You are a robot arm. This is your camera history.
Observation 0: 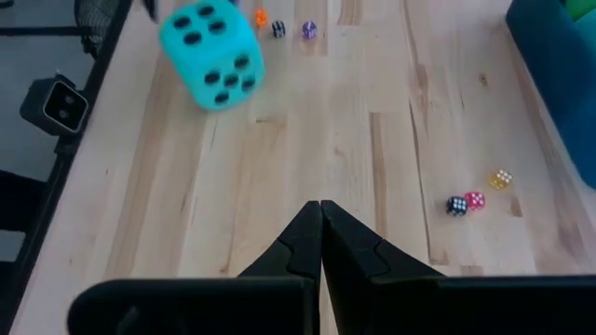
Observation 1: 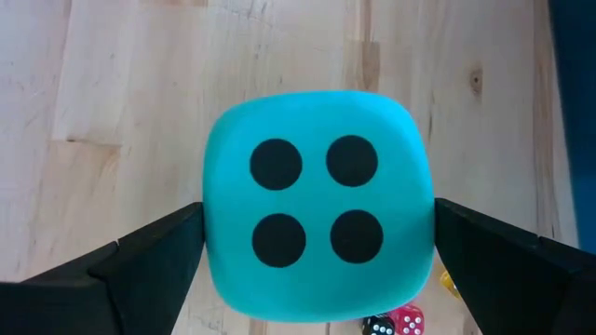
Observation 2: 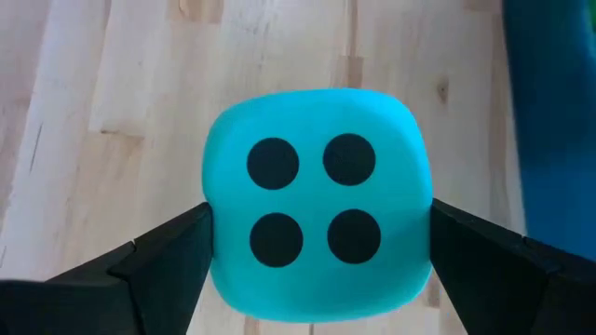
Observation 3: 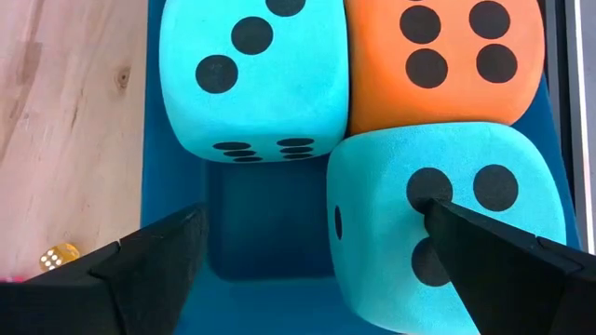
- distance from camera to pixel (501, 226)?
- Approx. 0.081 m
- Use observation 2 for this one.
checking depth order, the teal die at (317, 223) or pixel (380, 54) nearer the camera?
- The teal die at (317, 223)
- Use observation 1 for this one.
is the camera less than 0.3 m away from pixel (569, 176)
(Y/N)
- Y
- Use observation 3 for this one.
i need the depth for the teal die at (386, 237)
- Approx. 0.106 m
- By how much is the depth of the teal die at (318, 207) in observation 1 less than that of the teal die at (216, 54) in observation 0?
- 0.174 m
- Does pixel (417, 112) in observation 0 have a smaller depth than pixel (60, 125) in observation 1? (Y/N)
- N
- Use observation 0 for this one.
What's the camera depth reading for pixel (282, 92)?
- Approx. 0.343 m
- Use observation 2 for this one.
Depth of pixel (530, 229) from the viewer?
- Approx. 0.209 m
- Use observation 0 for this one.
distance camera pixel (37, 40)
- Approx. 1.646 m
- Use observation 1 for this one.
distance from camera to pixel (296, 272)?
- Approx. 0.098 m
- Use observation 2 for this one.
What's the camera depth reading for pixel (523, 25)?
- Approx. 0.210 m
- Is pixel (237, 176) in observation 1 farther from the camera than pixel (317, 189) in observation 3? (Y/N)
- N
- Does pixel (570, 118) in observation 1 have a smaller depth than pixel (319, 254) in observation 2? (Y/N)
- N
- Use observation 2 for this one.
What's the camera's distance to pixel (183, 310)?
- Approx. 0.081 m
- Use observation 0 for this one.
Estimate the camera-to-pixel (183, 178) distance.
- Approx. 0.308 m
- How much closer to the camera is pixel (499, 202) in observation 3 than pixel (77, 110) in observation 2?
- 0.116 m
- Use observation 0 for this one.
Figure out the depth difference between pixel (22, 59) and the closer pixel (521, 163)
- Approx. 1.303 m
